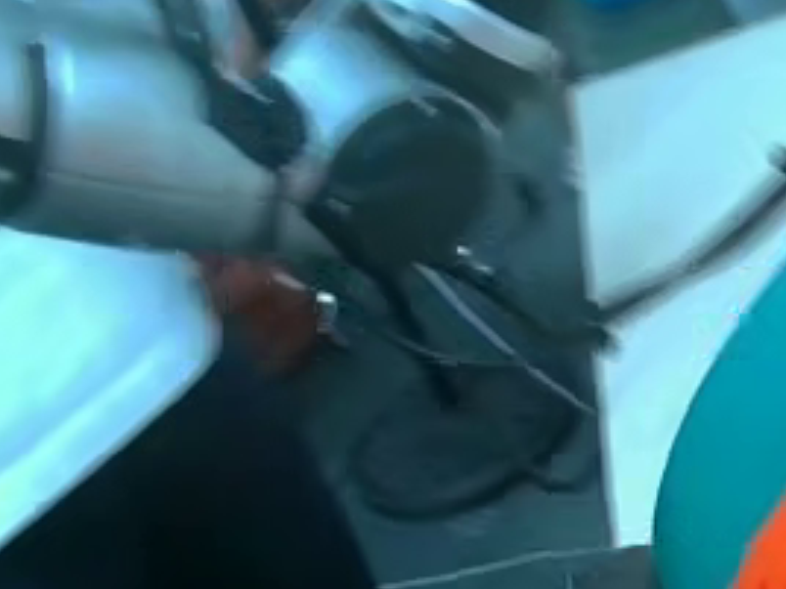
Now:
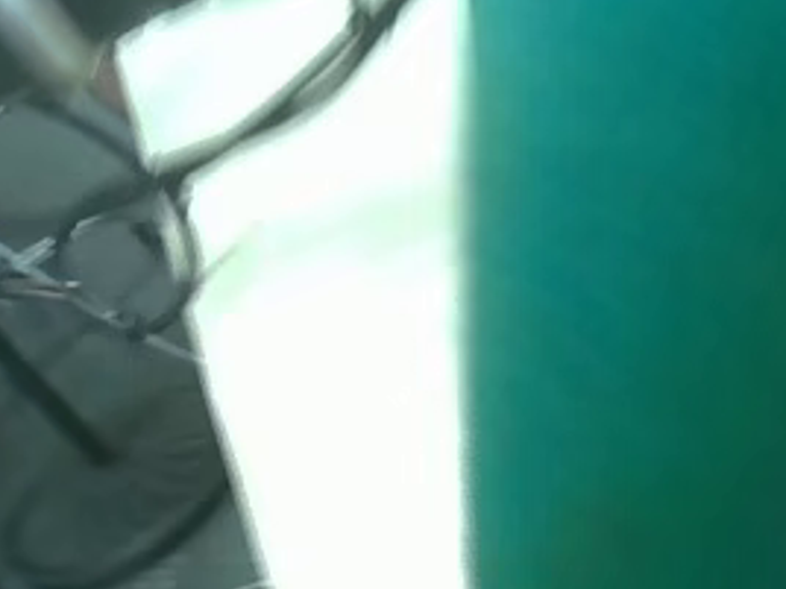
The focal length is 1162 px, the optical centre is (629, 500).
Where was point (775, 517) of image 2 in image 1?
out of view
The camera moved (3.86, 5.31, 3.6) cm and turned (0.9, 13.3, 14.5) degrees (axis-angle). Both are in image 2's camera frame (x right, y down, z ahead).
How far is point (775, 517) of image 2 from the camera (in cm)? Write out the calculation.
Match in image 1: out of view, so can't triangulate
Depth ≈ 6.7 cm
